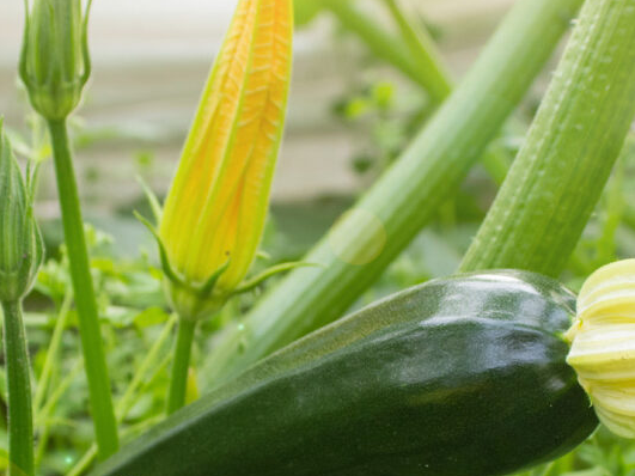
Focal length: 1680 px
What's the spatial distance between the green flower bud located at (7,224) and the thick green stem located at (84,292) (cm)? A rough figure will do.
=> Roughly 9 cm in a straight line.
Estimate the distance from the camera to the zucchini located at (378,406). (Unit: cm) A rough figure will do.
=> Approximately 54 cm.
The green flower bud located at (7,224) closer than the thick green stem located at (84,292)?
=> yep
